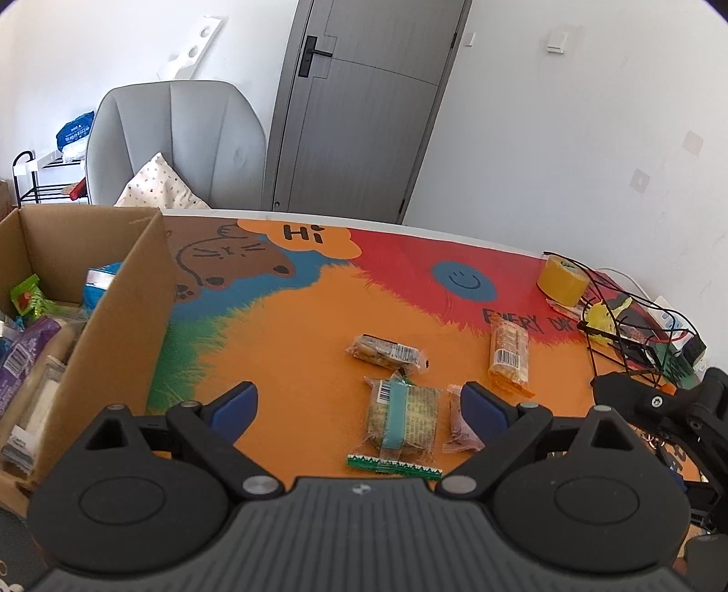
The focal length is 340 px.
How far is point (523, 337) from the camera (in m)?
0.325
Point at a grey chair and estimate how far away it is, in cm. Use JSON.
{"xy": [178, 141], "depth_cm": 68.8}
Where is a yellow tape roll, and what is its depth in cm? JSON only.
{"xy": [563, 283], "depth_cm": 44.8}
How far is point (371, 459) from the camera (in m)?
0.203
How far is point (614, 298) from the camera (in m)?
0.556
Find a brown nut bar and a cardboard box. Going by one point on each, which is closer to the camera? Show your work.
Brown nut bar: pixel (387, 353), depth ≈ 26.9 cm
Cardboard box: pixel (116, 319), depth ≈ 13.9 cm
Depths: 13.9 < 26.9
Closer to the camera: cardboard box
